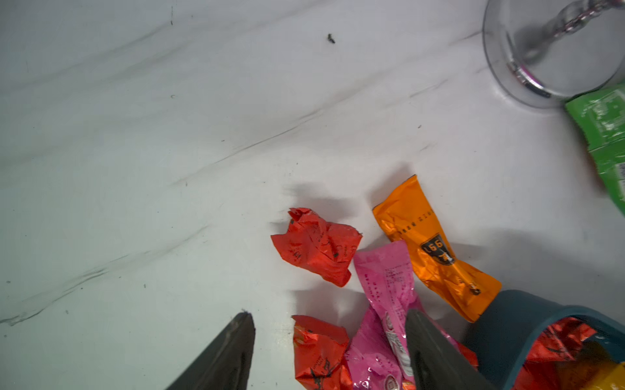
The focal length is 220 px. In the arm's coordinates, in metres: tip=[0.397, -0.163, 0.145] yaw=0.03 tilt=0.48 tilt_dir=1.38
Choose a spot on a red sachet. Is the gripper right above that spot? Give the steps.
Red sachet: pixel (317, 245)
Going straight down, the gripper lands at: (305, 259)
Offset right in the image ≈ 0.009 m
Offset up in the image ≈ 0.011 m
Image right, in the arm's axes = (cos(yaw), sin(yaw)) = (cos(0.03), sin(0.03)) = (1.000, 0.030)
Image up, in the arm's axes = (-sin(yaw), cos(yaw)) = (-0.030, 1.000)
Move = offset right × image right + offset up × image up = 0.009 × (1.000, 0.030) + 0.011 × (-0.030, 1.000) = (0.009, 0.011) m
Target = tip + move = (0.397, -0.163) + (0.009, 0.011) = (0.406, -0.152) m
Distance to move = √(0.009² + 0.011²) = 0.014 m
Lined up (within 0.02 m)? 0.014 < 0.02, so yes
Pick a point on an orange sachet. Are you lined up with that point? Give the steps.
Orange sachet: pixel (407, 218)
Going straight down, the gripper lands at: (305, 259)
Offset right in the image ≈ 0.094 m
Offset up in the image ≈ 0.029 m
Image right, in the arm's axes = (cos(yaw), sin(yaw)) = (cos(0.03), sin(0.03)) = (1.000, 0.030)
Image up, in the arm's axes = (-sin(yaw), cos(yaw)) = (-0.030, 1.000)
Move = offset right × image right + offset up × image up = 0.094 × (1.000, 0.030) + 0.029 × (-0.030, 1.000) = (0.093, 0.032) m
Target = tip + move = (0.397, -0.163) + (0.093, 0.032) = (0.490, -0.131) m
Distance to move = √(0.093² + 0.032²) = 0.098 m
Lined up (within 0.02 m)? 0.098 ≥ 0.02, so no
